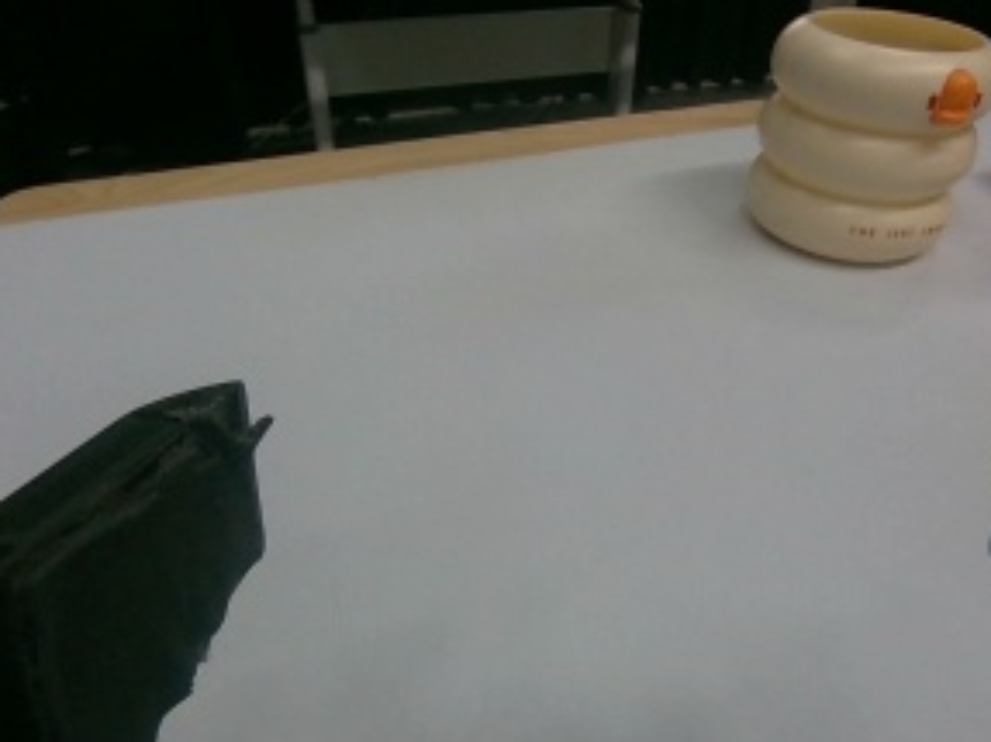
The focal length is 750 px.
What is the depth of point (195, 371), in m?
0.281
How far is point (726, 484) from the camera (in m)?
0.249
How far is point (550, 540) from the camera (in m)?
0.227
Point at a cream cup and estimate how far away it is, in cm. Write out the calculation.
Position in the image: (875, 132)
Edge pixels: (762, 113), (975, 158)
Apparent span = sqrt((975 - 762)^2 + (158 - 113)^2) = 218 px
True span ≈ 9.9 cm
Depth = focal length * true span / apparent span = 750 * 9.9 / 218 = 34.1 cm
